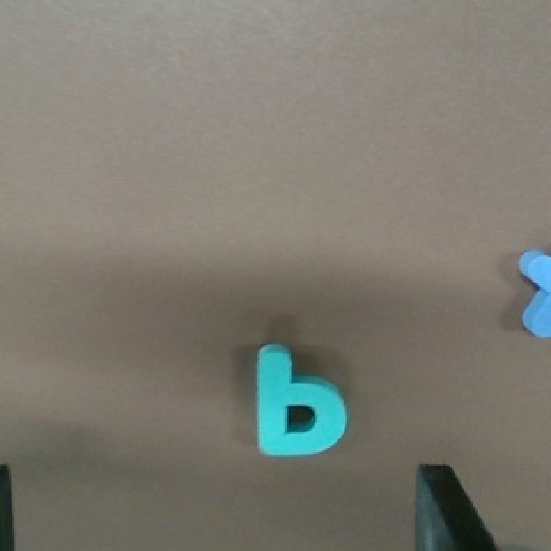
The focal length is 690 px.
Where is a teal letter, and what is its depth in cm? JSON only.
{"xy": [298, 403], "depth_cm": 18.9}
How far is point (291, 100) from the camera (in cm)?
18.5
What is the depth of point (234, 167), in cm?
18.7
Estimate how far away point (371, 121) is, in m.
0.19
